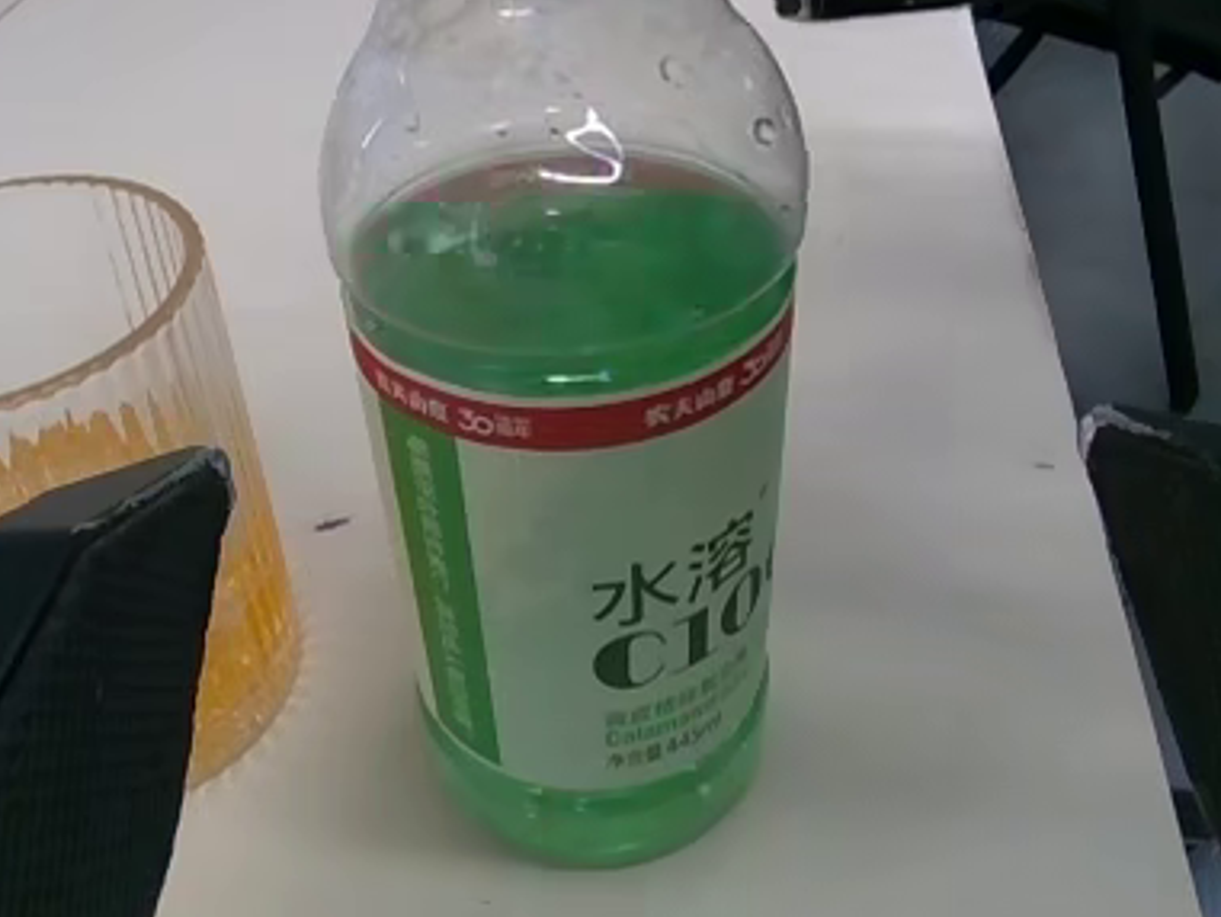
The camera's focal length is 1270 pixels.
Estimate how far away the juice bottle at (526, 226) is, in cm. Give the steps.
True span: about 5.9 cm
Edge pixels: (328, 226), (802, 226)
Apparent span = 802 - 328 = 474 px
Depth = focal length * true span / apparent span = 1270 * 5.9 / 474 = 15.8 cm
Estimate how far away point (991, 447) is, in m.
0.286
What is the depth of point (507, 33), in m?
0.148
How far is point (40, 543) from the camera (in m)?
0.075
